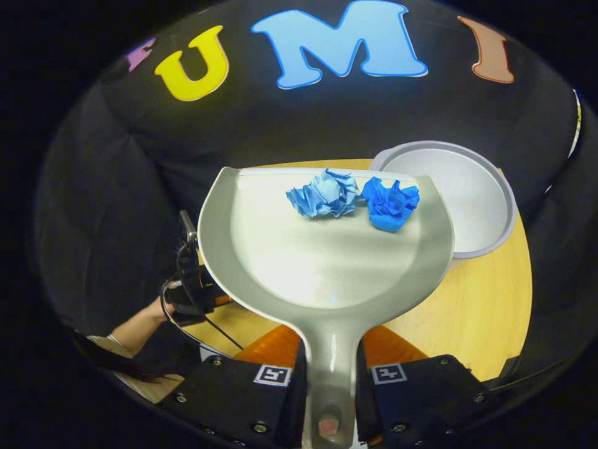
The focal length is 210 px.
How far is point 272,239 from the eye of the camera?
15.2 centimetres

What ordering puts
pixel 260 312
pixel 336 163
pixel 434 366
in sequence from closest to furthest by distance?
pixel 434 366
pixel 260 312
pixel 336 163

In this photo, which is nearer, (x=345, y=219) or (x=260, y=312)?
(x=260, y=312)

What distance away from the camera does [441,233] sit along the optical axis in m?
0.121

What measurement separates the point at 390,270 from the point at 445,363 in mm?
88

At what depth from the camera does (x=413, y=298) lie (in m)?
0.102

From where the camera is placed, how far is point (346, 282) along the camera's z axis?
0.133 m

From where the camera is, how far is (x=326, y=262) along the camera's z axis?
141 mm

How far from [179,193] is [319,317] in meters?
0.912

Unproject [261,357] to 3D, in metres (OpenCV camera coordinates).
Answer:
(-0.020, 0.069, 0.076)

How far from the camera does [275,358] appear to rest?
75 millimetres

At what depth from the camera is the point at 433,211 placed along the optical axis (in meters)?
0.134

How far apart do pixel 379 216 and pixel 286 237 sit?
7.0cm

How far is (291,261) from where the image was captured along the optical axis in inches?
5.64

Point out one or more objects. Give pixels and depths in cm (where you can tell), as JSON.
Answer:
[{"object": "white garbage bin", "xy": [465, 187]}, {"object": "light blue paper ball", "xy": [322, 194], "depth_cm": 15.0}, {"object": "pale dustpan", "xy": [315, 256], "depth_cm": 14.4}]

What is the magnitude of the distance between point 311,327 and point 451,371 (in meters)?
0.078

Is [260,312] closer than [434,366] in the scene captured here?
No

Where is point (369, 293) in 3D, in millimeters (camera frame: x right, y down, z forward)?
(48, 53, 127)
